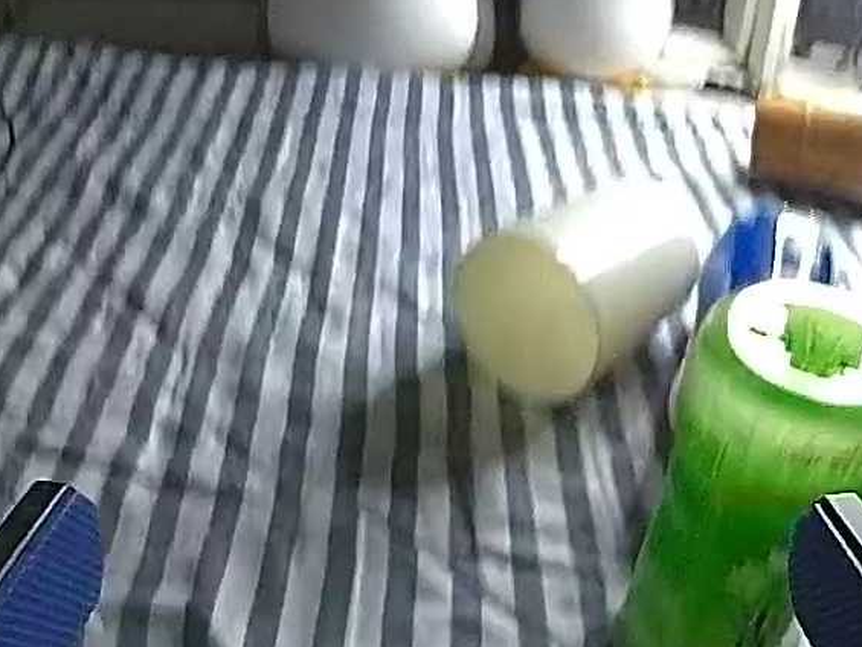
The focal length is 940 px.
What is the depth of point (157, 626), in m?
0.267
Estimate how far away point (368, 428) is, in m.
0.357
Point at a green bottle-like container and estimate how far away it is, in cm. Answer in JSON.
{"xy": [748, 501], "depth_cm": 22.3}
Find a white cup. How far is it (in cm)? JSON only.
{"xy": [565, 302], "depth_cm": 35.4}
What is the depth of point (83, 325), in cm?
39.6
